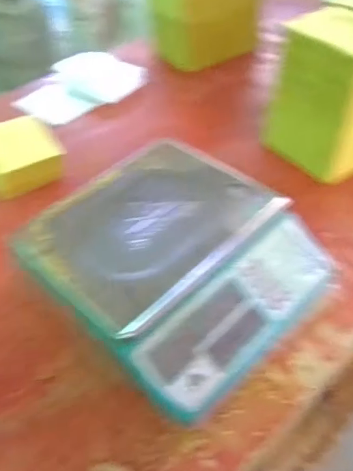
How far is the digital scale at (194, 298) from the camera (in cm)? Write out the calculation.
Endpoints: (100, 175), (268, 352)
True size: about 32.3 cm
Size in the image = sqrt((268 - 100)^2 + (352 - 175)^2) = 244 px
Focal length: about 480 px
Distance = focal length * true size / size in the image = 480 * 32.3 / 244 = 63.5 cm
